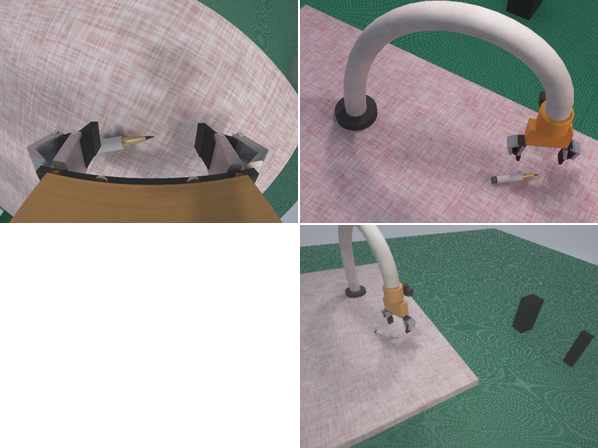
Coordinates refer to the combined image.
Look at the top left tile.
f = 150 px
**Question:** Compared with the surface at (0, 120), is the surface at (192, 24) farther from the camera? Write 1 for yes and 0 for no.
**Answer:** 0

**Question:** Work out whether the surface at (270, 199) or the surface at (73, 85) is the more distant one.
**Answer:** the surface at (270, 199)

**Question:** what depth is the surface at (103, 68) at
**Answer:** ~13.7 cm

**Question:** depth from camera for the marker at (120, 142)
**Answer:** ~14.4 cm

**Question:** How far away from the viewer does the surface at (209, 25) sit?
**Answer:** ~12.4 cm

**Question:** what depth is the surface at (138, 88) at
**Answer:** ~14.3 cm

